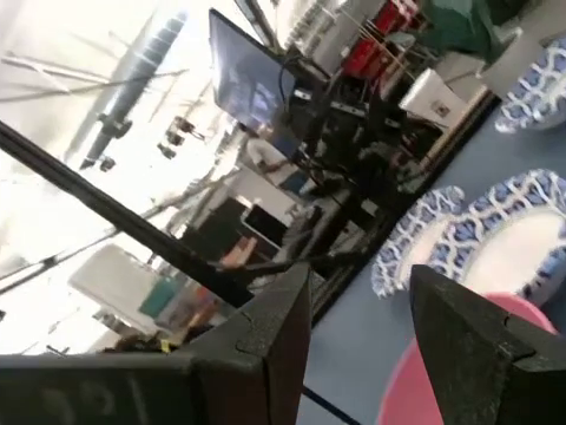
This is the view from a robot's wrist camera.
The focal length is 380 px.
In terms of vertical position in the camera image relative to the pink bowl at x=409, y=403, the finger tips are further up.
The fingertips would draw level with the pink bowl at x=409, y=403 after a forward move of 12.5 centimetres.
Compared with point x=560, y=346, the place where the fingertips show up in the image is higher.
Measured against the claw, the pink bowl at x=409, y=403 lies right.
